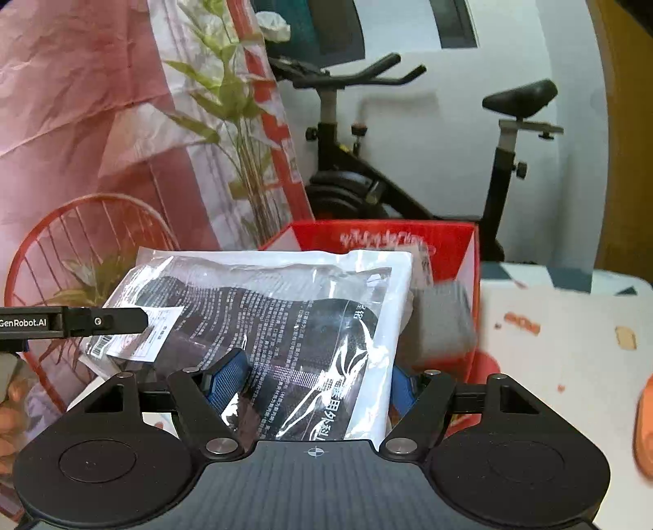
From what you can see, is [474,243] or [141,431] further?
[474,243]

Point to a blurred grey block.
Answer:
(443, 322)

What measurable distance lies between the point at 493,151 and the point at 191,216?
1.04 meters

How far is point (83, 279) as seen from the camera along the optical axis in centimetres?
43.6

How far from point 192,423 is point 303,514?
3.6 cm

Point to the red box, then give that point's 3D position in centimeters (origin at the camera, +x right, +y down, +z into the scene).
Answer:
[449, 245], at (19.4, -5.7, 39.9)

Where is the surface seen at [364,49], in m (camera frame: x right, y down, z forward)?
(0.222, -1.011, 1.007)

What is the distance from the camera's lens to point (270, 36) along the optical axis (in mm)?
1010

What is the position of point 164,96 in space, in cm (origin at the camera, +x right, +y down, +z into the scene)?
(-32.0, -40.9, 50.8)

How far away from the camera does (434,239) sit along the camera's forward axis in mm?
407

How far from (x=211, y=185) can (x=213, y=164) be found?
0.05 meters

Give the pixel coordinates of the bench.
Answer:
(571,367)

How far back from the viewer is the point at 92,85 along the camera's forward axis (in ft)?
1.19

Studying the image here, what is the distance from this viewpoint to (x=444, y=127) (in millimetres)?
958

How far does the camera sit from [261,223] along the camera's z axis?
84.0 cm

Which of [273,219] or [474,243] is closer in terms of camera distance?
[474,243]

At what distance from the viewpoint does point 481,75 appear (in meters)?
0.77

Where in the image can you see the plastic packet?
(286, 310)

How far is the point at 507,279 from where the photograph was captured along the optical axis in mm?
457

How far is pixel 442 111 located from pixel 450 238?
842 millimetres

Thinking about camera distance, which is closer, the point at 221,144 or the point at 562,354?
the point at 562,354
